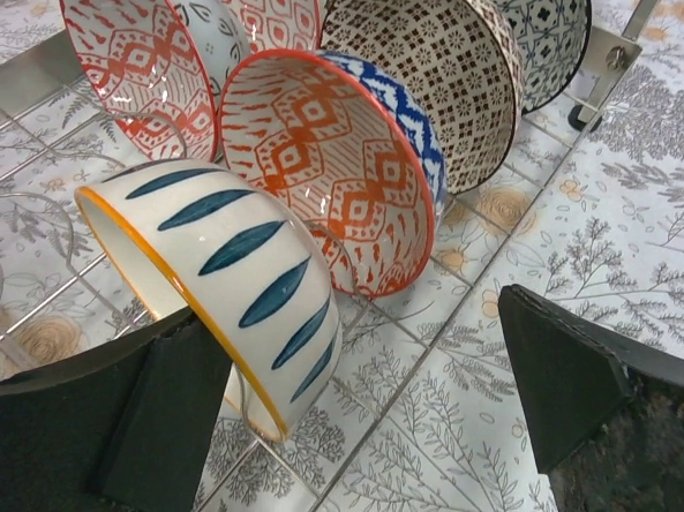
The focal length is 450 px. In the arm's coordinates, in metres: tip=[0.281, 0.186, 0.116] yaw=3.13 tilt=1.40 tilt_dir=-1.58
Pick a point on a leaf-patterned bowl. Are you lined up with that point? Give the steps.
Leaf-patterned bowl: at (193, 238)
Where the gripper would land if lowered straight down: (371, 378)
Error right in the image ≈ -0.048 m
Error up in the image ≈ 0.002 m
Image right, in the arm's axes = (cos(yaw), sin(yaw)) = (cos(3.13), sin(3.13)) = (-1.000, 0.012)
Image up, in the arm's axes = (-sin(yaw), cos(yaw)) = (-0.012, -1.000)
Move = error right × image right + error up × image up = -0.048 × (-1.000, 0.012) + 0.002 × (-0.012, -1.000) = (0.048, -0.003) m
Target = tip + move = (0.281, 0.186) + (0.048, -0.003) = (0.329, 0.183) m
Distance to move = √(0.048² + (-0.003)²) = 0.048 m
Lined up (within 0.02 m)? 0.048 ≥ 0.02, so no
